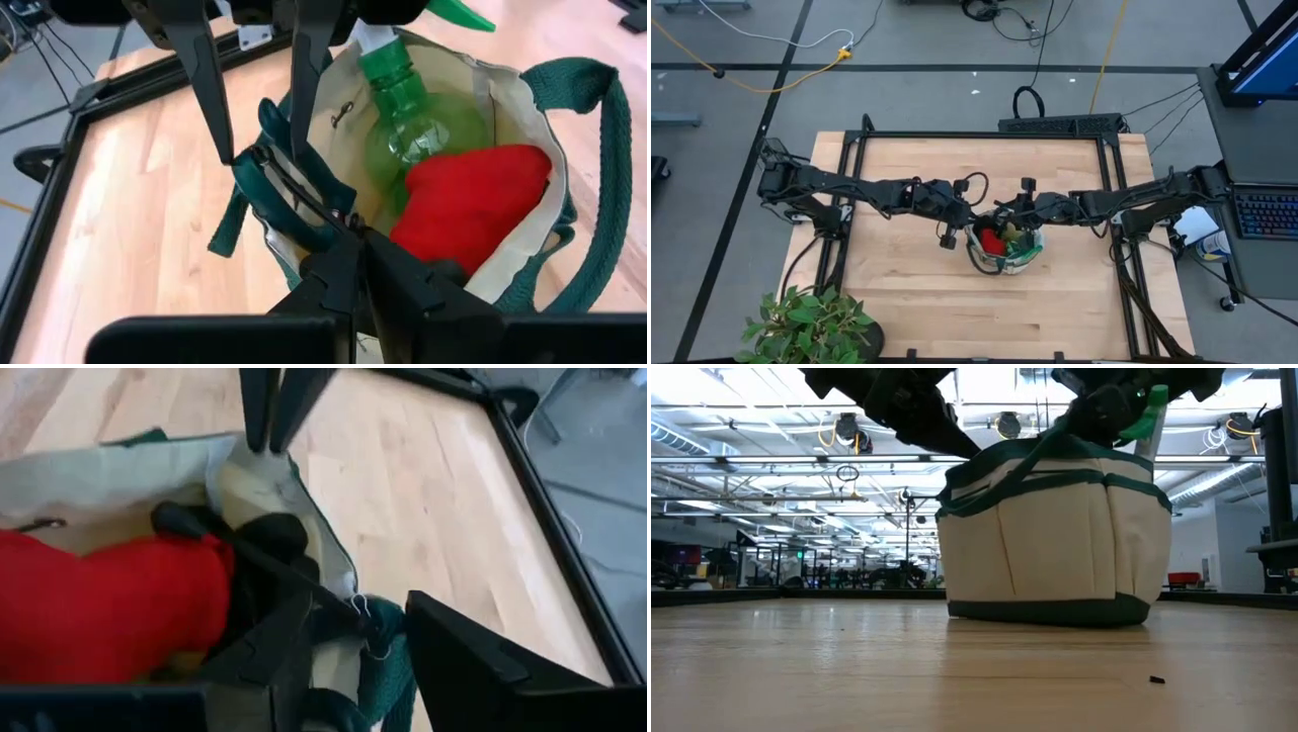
Distance from the jaw tips to the red glove seen at (73, 615) along the approach axis in cm? Tell me briefly.
Around 1.1 centimeters to go.
What direction, left or right, puts the gripper in line with the red glove seen at (73, 615)? Tell me briefly.
left
